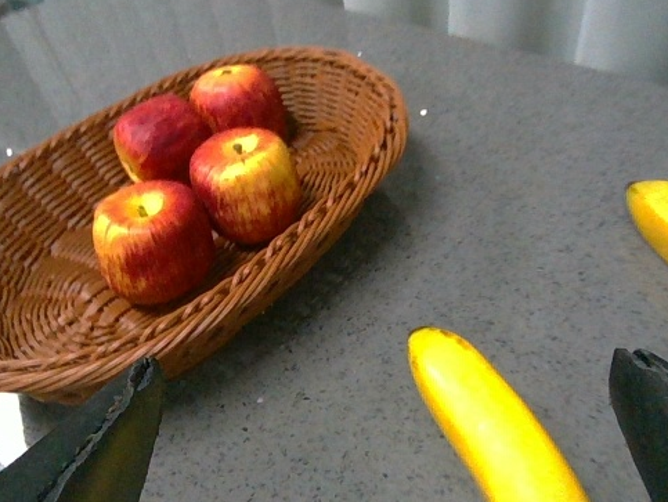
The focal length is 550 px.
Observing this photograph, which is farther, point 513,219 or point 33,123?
point 33,123

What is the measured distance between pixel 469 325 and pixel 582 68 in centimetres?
34.6

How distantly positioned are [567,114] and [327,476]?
0.37 metres

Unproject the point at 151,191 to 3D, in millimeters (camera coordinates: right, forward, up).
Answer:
(-108, 322, 35)

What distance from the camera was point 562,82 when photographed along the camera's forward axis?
52.4 cm

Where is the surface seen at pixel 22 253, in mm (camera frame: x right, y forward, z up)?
(-219, 381, -2)

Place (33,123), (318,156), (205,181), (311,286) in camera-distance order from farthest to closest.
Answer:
(33,123) → (318,156) → (311,286) → (205,181)

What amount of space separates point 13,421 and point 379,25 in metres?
0.55

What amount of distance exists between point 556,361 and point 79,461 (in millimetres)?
276

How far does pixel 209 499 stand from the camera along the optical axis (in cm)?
27.0

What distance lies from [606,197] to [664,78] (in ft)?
0.56

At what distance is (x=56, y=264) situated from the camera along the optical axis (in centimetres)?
38.3

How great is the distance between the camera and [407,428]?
11.14 inches

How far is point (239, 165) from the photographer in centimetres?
33.4

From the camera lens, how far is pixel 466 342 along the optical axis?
28.7 centimetres

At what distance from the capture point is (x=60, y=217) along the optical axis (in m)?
0.41

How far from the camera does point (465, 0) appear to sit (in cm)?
53.2

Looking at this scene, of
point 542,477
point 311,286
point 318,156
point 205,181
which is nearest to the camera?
point 542,477

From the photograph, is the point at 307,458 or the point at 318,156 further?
the point at 318,156

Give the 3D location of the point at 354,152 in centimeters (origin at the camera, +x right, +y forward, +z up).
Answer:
(1.5, 41.0, 7.3)

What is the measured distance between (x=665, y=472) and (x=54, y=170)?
426 mm

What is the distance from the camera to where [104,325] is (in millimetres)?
336

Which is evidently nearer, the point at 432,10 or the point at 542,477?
the point at 542,477
